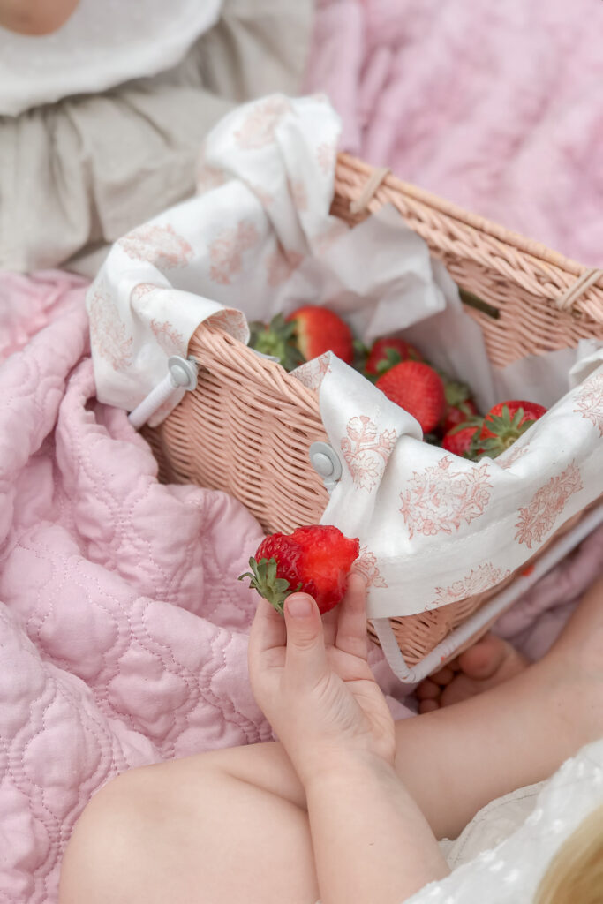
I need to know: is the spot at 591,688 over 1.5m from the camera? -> no
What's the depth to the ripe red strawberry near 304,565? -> The estimated depth of the ripe red strawberry near 304,565 from the camera is 0.600m.
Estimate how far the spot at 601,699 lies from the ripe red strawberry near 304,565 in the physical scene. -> Straight-line distance, the ripe red strawberry near 304,565 to the spot at 601,699: 0.216m.
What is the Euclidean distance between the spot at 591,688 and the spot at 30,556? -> The estimated distance from the spot at 30,556 to the spot at 591,688 is 0.325m.
